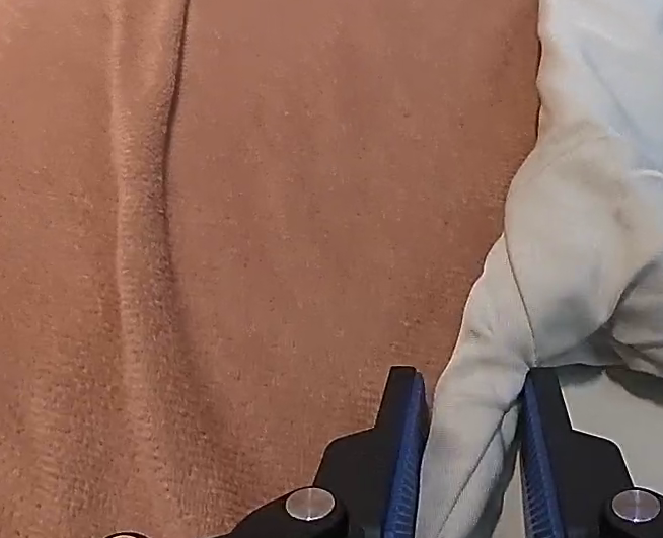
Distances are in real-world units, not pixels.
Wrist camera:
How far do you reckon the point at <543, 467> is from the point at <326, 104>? 4.6 in
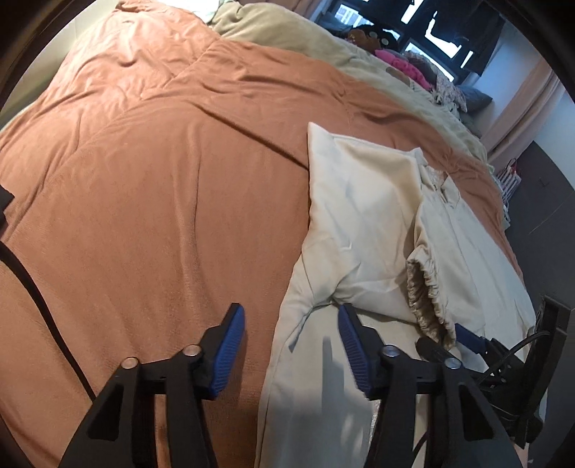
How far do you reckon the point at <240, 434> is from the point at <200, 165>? 9.1 in
